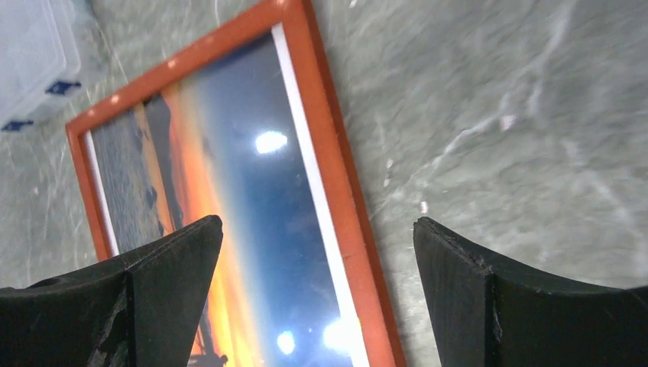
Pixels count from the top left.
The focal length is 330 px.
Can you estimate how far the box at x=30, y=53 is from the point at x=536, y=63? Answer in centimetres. approximately 48.5 centimeters
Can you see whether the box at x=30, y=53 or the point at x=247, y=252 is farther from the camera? the box at x=30, y=53
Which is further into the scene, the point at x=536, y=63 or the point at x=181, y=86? the point at x=181, y=86
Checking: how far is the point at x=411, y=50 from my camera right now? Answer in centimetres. approximately 22.2 centimeters
